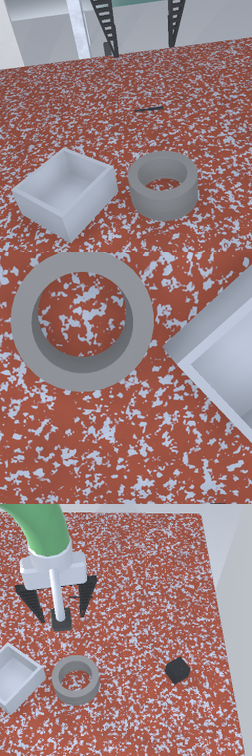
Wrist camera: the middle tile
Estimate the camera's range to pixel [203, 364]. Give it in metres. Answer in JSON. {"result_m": 0.360}
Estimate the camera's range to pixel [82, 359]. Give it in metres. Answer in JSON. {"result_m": 0.341}
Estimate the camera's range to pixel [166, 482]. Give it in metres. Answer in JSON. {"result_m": 0.400}
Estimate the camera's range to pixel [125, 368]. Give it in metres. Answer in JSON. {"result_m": 0.305}
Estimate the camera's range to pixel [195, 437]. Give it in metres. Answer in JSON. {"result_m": 0.386}
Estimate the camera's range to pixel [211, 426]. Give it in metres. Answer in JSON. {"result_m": 0.384}
